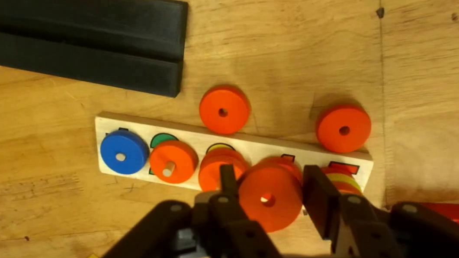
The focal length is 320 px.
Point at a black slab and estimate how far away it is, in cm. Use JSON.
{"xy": [81, 38], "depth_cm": 22.3}
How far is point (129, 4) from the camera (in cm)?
20.5
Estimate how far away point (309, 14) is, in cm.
20.3
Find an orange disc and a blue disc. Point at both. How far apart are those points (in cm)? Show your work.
Orange disc: at (174, 160), depth ≈ 24.2 cm
Blue disc: at (125, 151), depth ≈ 24.8 cm
Gap across the image ≈ 4.0 cm
Depth gap = 24.8 - 24.2 = 0.6 cm
Distance = √(gap across the image² + depth gap²) = √(4.0² + 0.6²) = 4.0 cm
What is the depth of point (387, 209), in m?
0.260
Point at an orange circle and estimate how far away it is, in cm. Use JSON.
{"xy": [269, 202], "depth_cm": 17.0}
